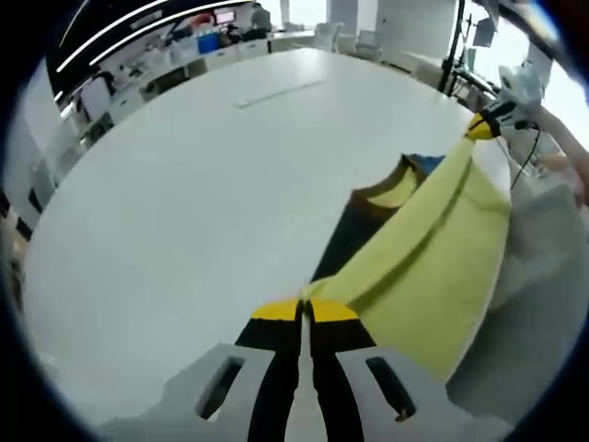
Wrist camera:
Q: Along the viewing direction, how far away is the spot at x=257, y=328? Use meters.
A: 0.078
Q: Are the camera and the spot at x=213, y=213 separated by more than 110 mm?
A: Yes
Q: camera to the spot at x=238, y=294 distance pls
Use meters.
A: 0.172
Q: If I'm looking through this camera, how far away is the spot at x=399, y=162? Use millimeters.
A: 262
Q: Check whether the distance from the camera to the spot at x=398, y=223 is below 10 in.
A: Yes
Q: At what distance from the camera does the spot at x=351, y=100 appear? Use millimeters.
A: 388
